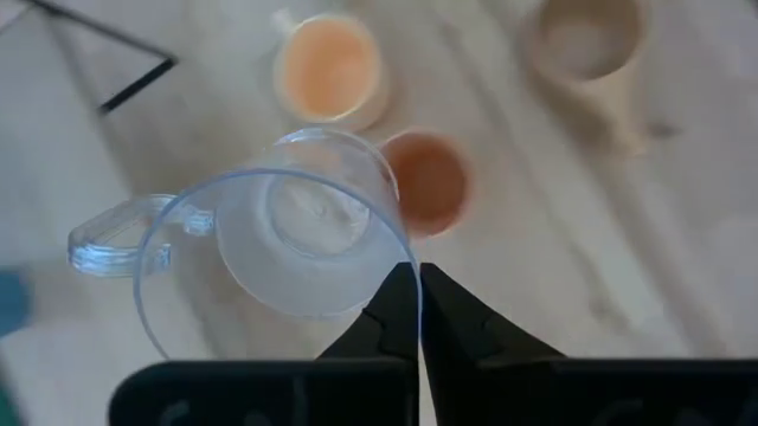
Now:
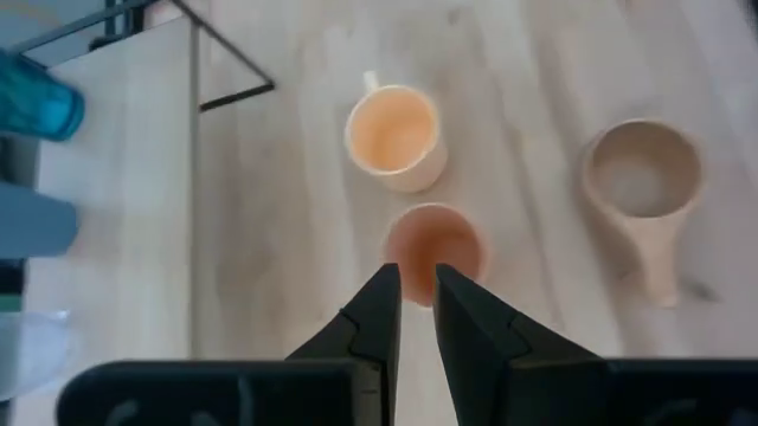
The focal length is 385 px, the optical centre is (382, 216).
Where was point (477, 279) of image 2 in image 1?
[471, 192]
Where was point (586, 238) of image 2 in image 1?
[550, 115]
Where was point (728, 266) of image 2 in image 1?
[682, 98]
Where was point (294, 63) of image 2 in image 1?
[187, 26]
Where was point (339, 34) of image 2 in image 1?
out of view
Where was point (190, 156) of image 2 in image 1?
[122, 170]
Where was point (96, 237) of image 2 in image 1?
[58, 290]
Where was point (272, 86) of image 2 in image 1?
[173, 62]
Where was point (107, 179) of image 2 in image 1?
[37, 226]
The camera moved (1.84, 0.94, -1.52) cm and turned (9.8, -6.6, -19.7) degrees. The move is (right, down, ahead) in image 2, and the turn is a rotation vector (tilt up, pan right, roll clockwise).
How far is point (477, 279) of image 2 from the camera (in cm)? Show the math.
Same point in image 1: (471, 192)
Lens distortion: small
Corrected for the turn = (471, 192) rotated by (-9.8, 6.6, 19.7) degrees = (511, 298)
Disparity in x = 511 - 477 = 34 px
Pixels from centre = 511 - 382 = 129 px
Depth = (focal length * move right - pixels from centre * move ahead) / disparity = (385 * 1.84 - 129 * (-1.52)) / 34 = (708.4 - (-196.08)) / 34 = 904.48 / 34 = 26.6 cm
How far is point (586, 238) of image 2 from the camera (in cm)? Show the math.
Same point in image 1: (550, 115)
Lens distortion: small
Corrected for the turn = (550, 115) rotated by (-9.8, 6.6, 19.7) degrees = (616, 250)
Disparity in x = 616 - 586 = 30 px
Pixels from centre = 616 - 382 = 234 px
Depth = (focal length * move right - pixels from centre * move ahead) / disparity = (385 * 1.84 - 234 * (-1.52)) / 30 = (708.4 - (-355.68)) / 30 = 1064.08 / 30 = 35.5 cm
